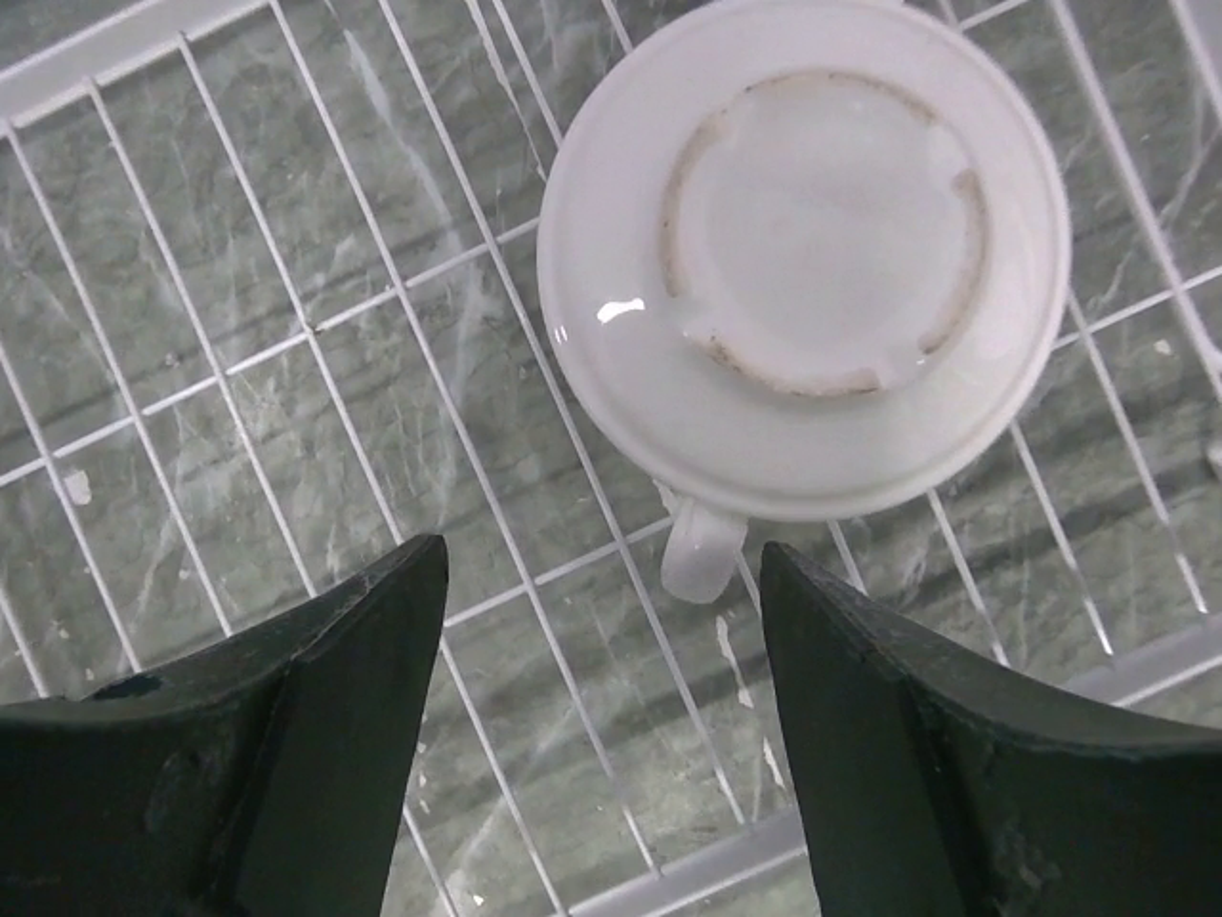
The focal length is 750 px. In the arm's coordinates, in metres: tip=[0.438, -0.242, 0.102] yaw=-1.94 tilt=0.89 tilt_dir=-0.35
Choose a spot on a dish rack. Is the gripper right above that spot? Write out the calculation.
Dish rack: at (676, 772)
Spot straight below the gripper: (623, 528)
Gap right in the image: about 0.017 m
Gap up in the image: about -0.079 m
Image right, in the arm's axes = (cos(yaw), sin(yaw)) = (cos(-1.94), sin(-1.94)) = (-0.361, -0.933)
Image up, in the arm's axes = (-sin(yaw), cos(yaw)) = (0.933, -0.361)
Move = gap right * image right + gap up * image up = 0.017 * (-0.361, -0.933) + (-0.079) * (0.933, -0.361) = (-0.080, 0.013) m
Goal = tip + move = (0.438, -0.242) + (-0.080, 0.013) = (0.358, -0.229) m
Distance to move = sqrt((-0.080)^2 + 0.013^2) = 0.081 m
Lined up (within 0.02 m)? 0.081 >= 0.02, so no
